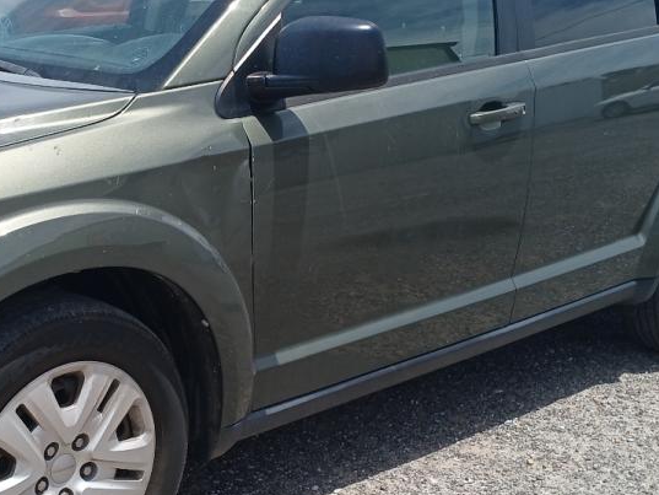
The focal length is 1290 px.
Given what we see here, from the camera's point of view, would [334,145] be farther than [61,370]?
Yes

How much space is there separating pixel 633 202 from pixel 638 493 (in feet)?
3.73

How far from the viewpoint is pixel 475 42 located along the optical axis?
4077 millimetres

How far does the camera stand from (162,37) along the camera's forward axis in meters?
3.38

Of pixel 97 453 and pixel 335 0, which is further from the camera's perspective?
pixel 335 0

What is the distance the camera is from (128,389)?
310 cm

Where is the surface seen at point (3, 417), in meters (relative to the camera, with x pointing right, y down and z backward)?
(-0.73, 0.38, -2.84)

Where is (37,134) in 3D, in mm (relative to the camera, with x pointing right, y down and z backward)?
(-676, -262, -2939)

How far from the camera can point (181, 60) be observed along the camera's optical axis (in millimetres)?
3280

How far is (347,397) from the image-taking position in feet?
12.6

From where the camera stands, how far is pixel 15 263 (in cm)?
278

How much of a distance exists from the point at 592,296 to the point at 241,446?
1.39m

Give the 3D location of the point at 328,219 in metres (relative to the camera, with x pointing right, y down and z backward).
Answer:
(-0.01, -0.08, -3.55)

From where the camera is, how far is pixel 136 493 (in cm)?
318

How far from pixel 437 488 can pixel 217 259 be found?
1.21 metres

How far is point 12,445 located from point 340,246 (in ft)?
3.73

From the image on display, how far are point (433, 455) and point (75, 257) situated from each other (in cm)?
177

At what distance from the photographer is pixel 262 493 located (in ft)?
12.8

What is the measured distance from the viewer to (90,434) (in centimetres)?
304

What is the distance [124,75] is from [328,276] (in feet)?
2.66
